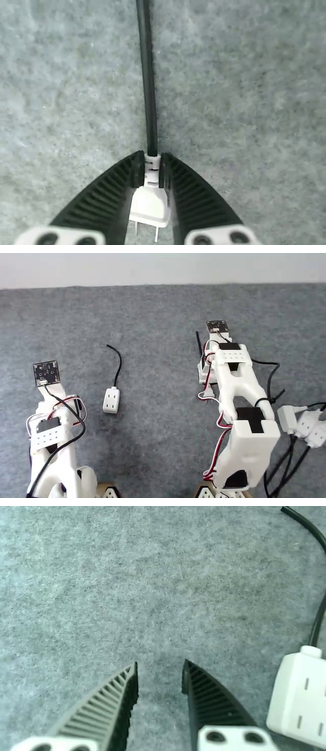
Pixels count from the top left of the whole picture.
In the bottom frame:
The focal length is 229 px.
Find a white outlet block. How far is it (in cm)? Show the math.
Pixel: (300, 702)
Edges: (295, 653), (295, 739)
Size in the image = 739 - 653 = 86 px
Physical size ~ 4.8 cm
Distance from the camera = focal length * physical size / size in the image = 229 * 4.8 / 86 = 12.8 cm
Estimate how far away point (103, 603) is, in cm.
17.1
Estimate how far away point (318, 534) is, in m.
0.174
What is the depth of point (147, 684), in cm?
15.4
